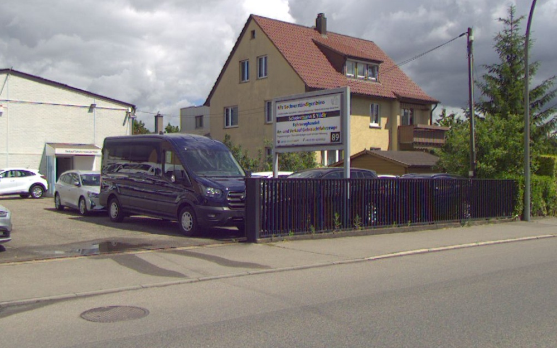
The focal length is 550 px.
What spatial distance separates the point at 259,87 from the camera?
113 feet

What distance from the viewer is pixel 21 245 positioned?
985cm

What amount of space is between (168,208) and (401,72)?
31.0m

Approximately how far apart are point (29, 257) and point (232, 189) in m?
5.23

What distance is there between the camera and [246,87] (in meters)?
35.4

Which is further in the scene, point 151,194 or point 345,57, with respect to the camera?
point 345,57

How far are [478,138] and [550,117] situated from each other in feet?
28.6

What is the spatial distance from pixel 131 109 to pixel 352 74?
14.2 meters

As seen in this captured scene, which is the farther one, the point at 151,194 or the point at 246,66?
the point at 246,66

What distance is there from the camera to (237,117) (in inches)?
1416

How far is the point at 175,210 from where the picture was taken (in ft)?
42.8

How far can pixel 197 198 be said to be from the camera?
12.5 metres

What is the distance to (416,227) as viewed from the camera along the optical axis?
15631mm

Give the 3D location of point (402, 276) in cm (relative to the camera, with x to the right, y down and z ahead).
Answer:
(182, 148, 866)

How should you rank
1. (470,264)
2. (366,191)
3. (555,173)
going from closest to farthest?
(470,264)
(366,191)
(555,173)

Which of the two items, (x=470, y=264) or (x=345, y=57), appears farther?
(x=345, y=57)

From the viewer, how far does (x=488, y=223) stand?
1737 centimetres

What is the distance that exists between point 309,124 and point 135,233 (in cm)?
612

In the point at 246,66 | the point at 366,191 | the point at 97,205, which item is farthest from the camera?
the point at 246,66

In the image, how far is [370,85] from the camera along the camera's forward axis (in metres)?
36.3

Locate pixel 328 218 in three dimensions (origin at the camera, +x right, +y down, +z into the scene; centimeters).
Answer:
(140, 125, 1664)

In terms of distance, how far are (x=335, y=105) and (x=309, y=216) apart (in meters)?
3.28

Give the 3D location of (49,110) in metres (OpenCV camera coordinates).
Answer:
(-12.70, -3.43, 29.05)
